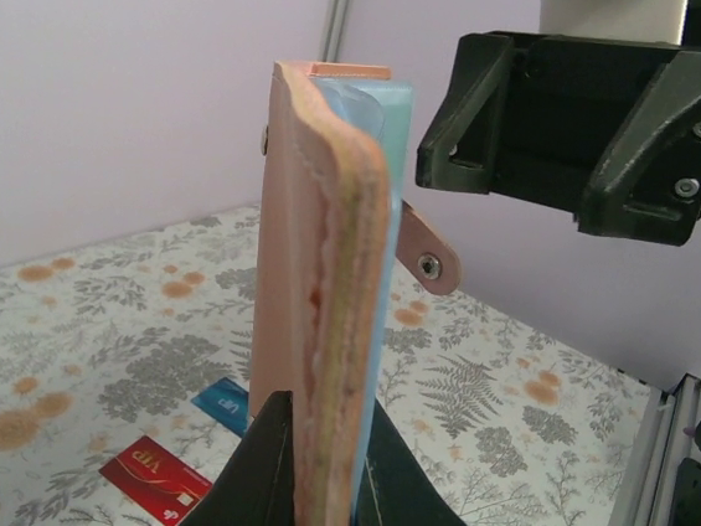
Looking at this photo, which direction (right or left) should the gripper shift to line up with the small red card?
left
Where is the small red card relative to the tan outer cover at (328, 382) in the image, left or right?
left
quick depth q: does the small red card need to go farther from the cam or closer to the cam to get to the tan outer cover at (328, 382)?
closer
